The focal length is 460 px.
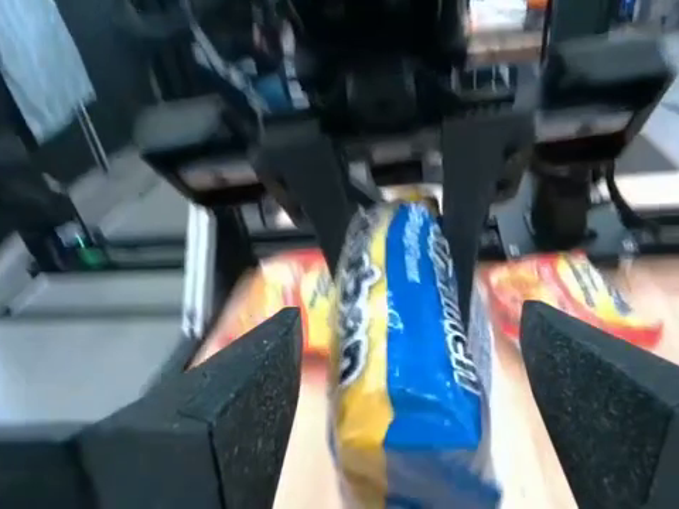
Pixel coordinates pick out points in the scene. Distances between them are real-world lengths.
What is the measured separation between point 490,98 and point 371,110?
0.04 m

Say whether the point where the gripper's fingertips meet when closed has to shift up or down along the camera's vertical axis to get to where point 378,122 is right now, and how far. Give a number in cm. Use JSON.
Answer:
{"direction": "up", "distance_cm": 6.8}

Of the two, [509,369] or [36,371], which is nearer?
[509,369]

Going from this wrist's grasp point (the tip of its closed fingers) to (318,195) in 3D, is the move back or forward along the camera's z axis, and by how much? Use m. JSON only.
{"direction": "forward", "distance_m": 0.047}

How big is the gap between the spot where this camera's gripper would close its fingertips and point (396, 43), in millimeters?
109

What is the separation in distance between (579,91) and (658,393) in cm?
13.1

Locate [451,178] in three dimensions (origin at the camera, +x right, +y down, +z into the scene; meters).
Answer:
(0.037, -0.024, 0.148)

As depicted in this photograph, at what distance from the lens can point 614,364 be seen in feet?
0.24

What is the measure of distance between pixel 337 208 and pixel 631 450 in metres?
0.11

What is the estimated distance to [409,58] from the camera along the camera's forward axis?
16.5 centimetres

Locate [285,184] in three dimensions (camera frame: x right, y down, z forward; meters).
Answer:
(-0.019, -0.025, 0.166)

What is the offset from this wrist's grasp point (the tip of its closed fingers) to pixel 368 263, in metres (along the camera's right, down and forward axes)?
(-0.009, -0.016, 0.008)

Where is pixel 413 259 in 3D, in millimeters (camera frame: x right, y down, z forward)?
(19, 1, 115)

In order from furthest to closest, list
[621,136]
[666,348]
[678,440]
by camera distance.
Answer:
[666,348] > [621,136] > [678,440]

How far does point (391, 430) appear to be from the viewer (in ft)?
0.27

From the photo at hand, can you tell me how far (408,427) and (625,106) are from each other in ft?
0.49

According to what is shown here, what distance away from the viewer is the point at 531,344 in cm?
10.0

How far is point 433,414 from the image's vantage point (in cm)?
8.3

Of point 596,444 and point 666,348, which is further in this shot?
point 666,348

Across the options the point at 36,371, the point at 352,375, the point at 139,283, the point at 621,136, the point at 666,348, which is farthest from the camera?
the point at 36,371

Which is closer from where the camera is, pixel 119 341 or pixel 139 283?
pixel 139 283

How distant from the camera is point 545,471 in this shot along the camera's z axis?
0.28 m

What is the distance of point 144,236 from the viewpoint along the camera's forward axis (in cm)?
58.3

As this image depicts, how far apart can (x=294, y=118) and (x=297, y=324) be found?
0.295 ft

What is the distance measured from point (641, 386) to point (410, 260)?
5.9cm

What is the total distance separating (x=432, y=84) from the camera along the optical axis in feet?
0.53

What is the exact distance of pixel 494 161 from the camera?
15.0cm
